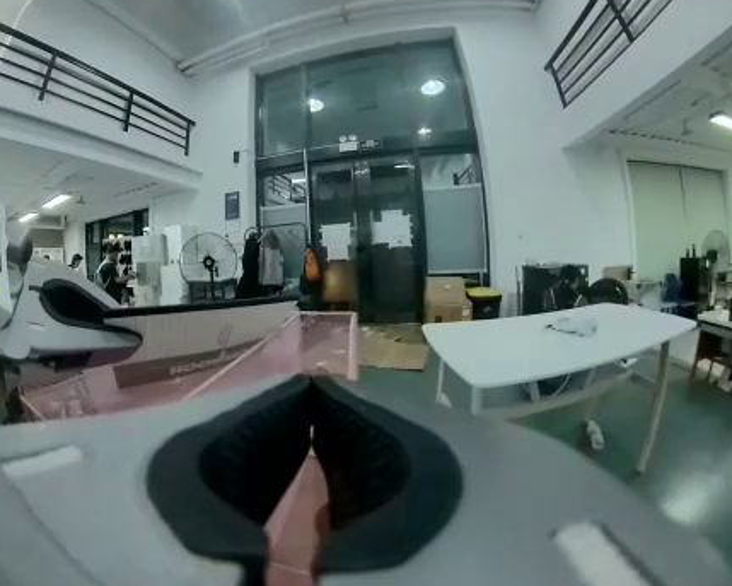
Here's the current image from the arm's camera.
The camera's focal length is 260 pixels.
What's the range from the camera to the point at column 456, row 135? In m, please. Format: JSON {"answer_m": 3.28}
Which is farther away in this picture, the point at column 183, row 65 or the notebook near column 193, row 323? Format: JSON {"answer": "point at column 183, row 65"}
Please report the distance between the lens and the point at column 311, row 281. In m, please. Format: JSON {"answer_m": 3.45}
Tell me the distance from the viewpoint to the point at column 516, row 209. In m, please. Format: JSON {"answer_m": 3.11}
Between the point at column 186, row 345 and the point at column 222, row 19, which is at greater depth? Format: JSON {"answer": "point at column 222, row 19"}
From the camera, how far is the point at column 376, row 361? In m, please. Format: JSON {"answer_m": 2.58}
